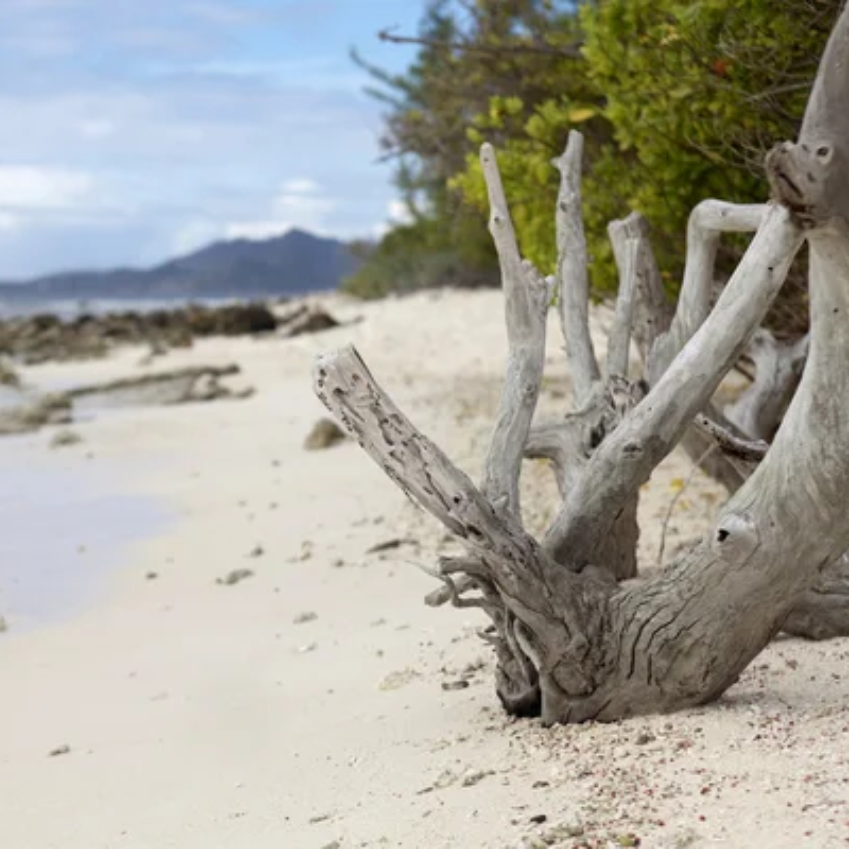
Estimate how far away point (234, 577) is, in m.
8.953
